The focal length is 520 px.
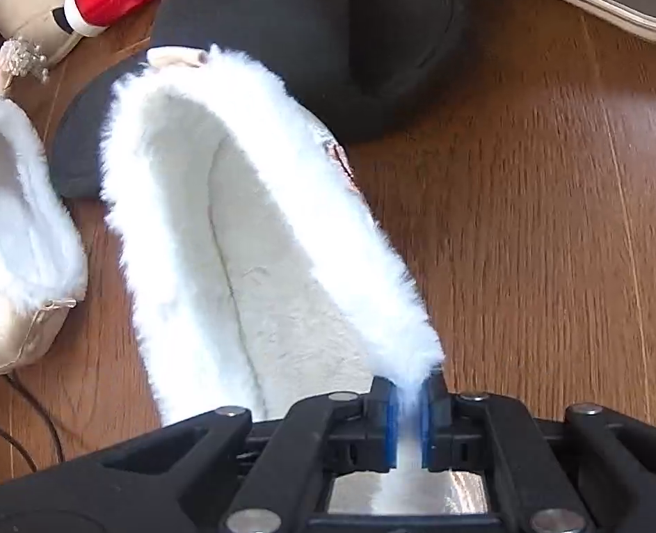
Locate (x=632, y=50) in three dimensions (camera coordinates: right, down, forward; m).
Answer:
(0.139, -0.102, 0.197)

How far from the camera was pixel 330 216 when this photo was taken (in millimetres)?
122

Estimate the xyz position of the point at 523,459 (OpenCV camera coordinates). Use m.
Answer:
(0.028, 0.029, 0.069)

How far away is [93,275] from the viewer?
30.1 cm

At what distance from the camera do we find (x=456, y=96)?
22.7 centimetres

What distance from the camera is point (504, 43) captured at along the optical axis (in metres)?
0.22

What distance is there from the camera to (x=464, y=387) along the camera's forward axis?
198 mm

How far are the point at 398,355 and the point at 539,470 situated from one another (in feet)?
0.19

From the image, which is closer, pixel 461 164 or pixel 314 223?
pixel 314 223

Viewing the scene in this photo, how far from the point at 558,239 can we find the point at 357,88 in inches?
4.15

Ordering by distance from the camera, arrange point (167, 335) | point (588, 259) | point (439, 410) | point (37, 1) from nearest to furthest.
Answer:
1. point (439, 410)
2. point (167, 335)
3. point (588, 259)
4. point (37, 1)

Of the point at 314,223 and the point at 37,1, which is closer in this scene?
the point at 314,223

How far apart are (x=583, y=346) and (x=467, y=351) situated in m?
0.05

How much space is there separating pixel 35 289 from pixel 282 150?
7.49 inches

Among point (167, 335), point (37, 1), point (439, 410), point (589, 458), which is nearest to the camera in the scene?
point (589, 458)

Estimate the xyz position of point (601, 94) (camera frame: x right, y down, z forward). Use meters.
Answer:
(0.120, -0.077, 0.200)

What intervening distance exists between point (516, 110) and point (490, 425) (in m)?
0.17

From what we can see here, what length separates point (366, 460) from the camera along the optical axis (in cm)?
9.2

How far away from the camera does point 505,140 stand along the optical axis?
0.21m

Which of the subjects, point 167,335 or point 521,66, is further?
point 521,66

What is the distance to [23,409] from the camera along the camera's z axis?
31.2 cm

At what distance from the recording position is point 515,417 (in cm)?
8.4

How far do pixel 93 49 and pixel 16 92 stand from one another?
12.4cm
